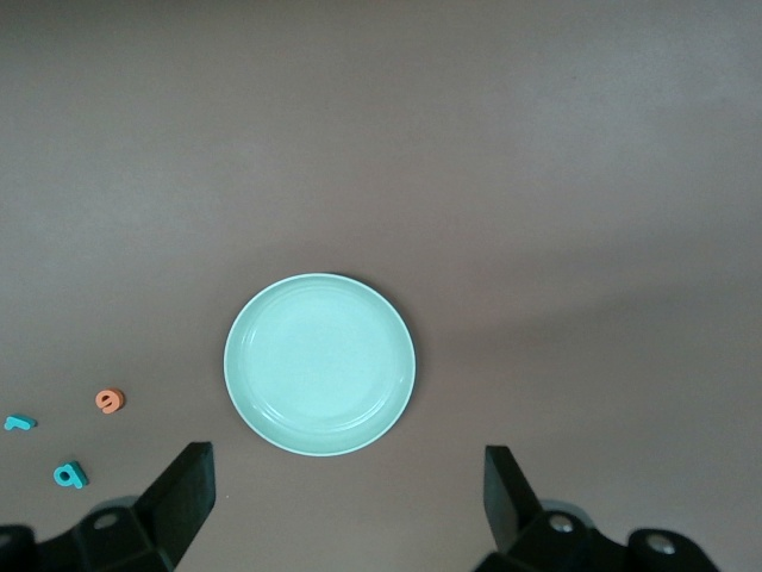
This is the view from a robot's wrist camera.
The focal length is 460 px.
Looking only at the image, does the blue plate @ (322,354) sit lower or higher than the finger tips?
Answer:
In the image, the blue plate @ (322,354) appears higher than the finger tips.
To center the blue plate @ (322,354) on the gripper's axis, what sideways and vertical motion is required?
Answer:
You'd move 5.2cm to the left and 5.0cm down.
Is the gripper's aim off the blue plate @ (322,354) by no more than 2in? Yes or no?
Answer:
No.
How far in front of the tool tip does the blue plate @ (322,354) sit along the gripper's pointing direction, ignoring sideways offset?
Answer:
About 32.8cm, forward only.
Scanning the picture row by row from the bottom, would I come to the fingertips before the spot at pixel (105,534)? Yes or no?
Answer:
No.
